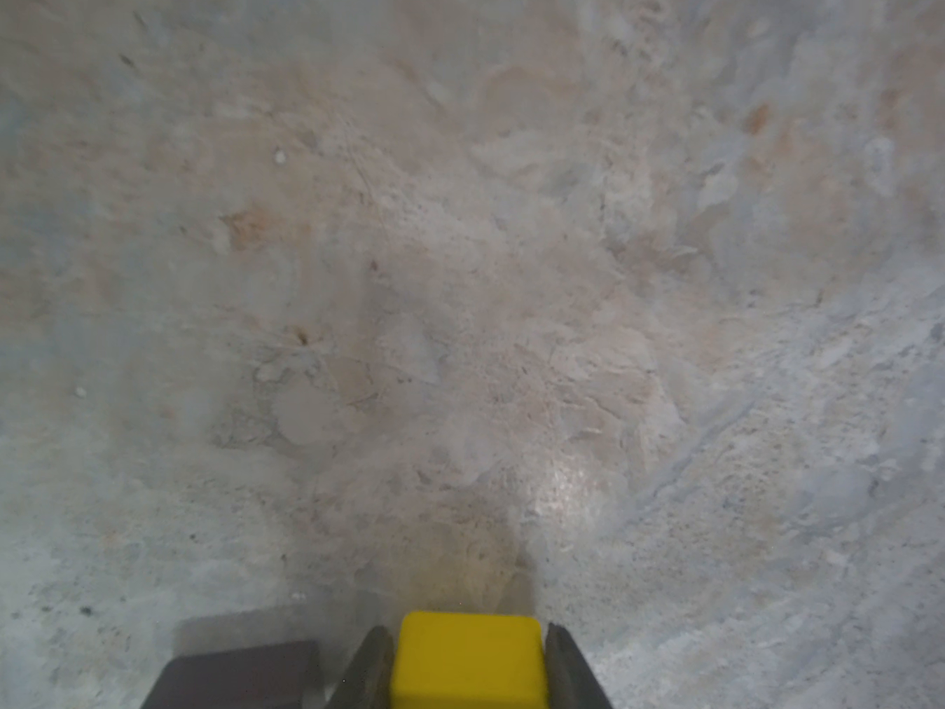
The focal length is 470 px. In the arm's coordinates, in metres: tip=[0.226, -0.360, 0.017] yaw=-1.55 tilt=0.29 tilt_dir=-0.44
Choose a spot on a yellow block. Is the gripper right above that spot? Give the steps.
Yellow block: at (466, 683)
Going straight down, the gripper lands at: (469, 640)
Error right in the image ≈ -0.003 m
Error up in the image ≈ 0.007 m (as if seen from straight overhead; perspective puts the point's pixel below the landing spot)
Image right, in the arm's axes = (cos(yaw), sin(yaw)) = (cos(-1.55), sin(-1.55)) = (0.021, -1.000)
Image up, in the arm's axes = (-sin(yaw), cos(yaw)) = (1.000, 0.021)
Move = error right * image right + error up * image up = -0.003 * (0.021, -1.000) + 0.007 * (1.000, 0.021) = (0.007, 0.003) m
Goal = tip + move = (0.226, -0.360) + (0.007, 0.003) = (0.233, -0.357) m
Distance to move = sqrt(0.007^2 + 0.003^2) = 0.008 m
Lined up (within 0.02 m)? 0.008 < 0.02, so yes
